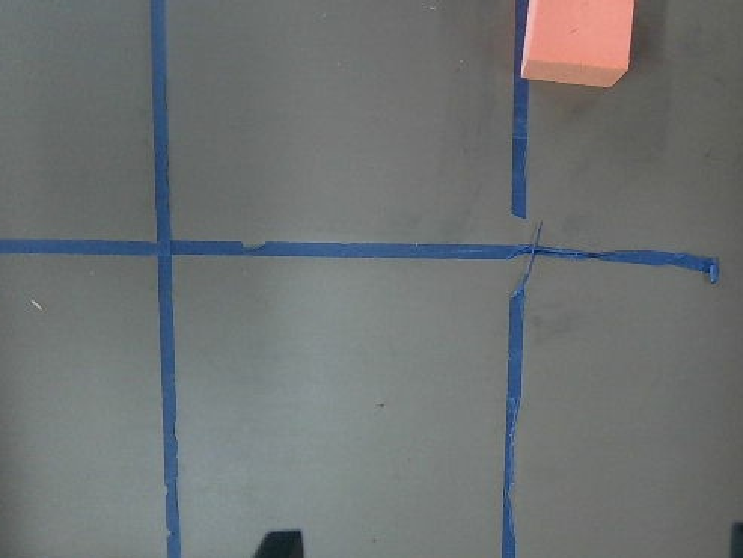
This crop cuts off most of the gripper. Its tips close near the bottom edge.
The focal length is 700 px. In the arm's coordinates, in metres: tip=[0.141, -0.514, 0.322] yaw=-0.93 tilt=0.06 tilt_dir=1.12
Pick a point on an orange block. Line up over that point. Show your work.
Orange block: pixel (580, 15)
Spot straight below the gripper: (495, 349)
Gap right in the picture ≈ 0.053 m
Gap up in the picture ≈ 0.202 m
Picture right, in the arm's axes = (cos(yaw), sin(yaw)) = (cos(-0.93), sin(-0.93)) = (0.598, -0.802)
Picture up, in the arm's axes = (-sin(yaw), cos(yaw)) = (0.802, 0.598)
Move = gap right × picture right + gap up × picture up = 0.053 × (0.598, -0.802) + 0.202 × (0.802, 0.598) = (0.194, 0.078) m
New position = tip + move = (0.141, -0.514) + (0.194, 0.078) = (0.335, -0.436) m
Distance to move = √(0.194² + 0.078²) = 0.209 m
Lined up already (within 0.02 m)? 0.209 ≥ 0.02, so no
